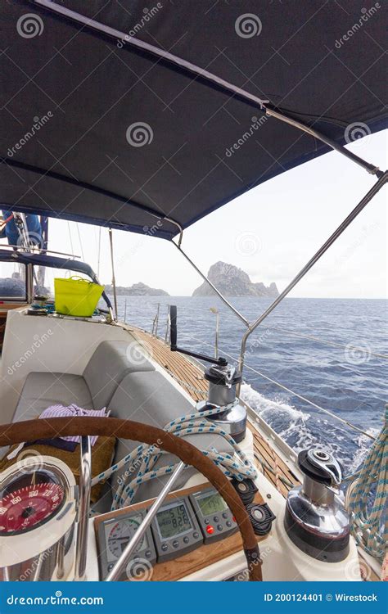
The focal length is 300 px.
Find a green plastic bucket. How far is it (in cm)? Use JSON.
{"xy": [76, 296], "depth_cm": 258.1}
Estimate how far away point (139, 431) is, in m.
0.613
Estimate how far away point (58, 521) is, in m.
0.608
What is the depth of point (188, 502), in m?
0.839
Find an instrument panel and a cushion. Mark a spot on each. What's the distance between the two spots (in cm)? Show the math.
Instrument panel: pixel (165, 531), depth ≈ 77.6 cm
Cushion: pixel (51, 394), depth ≈ 206.9 cm
Offset in the image plane ≈ 90.0 cm
Depth offset = 206.9 - 77.6 = 129.3 cm
Total distance = sqrt(offset in the image plane^2 + depth offset^2) = sqrt(90.0^2 + 129.3^2) = 157.5 cm
